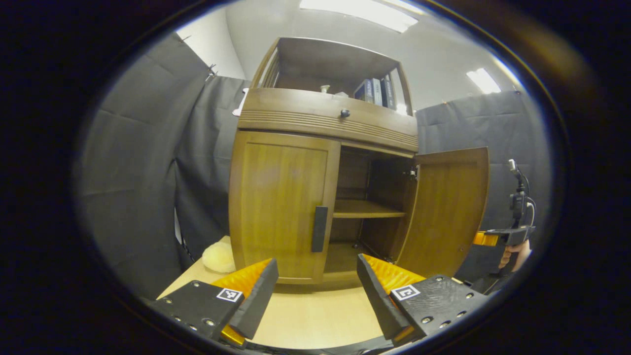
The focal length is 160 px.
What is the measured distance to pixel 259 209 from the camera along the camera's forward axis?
29.5cm

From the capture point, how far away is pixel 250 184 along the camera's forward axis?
286mm

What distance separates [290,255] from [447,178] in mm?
427

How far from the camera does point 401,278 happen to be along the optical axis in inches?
3.01

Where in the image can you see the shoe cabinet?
(328, 115)

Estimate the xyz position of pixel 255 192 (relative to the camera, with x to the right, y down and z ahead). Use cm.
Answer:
(-11.5, 2.8, 29.0)

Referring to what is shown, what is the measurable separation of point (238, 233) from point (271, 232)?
0.073 m

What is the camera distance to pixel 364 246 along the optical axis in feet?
2.044

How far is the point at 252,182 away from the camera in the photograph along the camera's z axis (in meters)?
0.286

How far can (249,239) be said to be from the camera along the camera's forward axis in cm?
29.9

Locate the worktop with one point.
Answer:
(315,316)

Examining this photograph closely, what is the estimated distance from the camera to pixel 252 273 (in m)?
0.095

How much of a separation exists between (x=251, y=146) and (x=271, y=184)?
9.2 cm

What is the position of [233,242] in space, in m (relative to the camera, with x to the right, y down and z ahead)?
(-0.181, 0.158, 0.293)

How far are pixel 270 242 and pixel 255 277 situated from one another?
23.5cm

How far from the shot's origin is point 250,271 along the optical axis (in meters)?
0.096
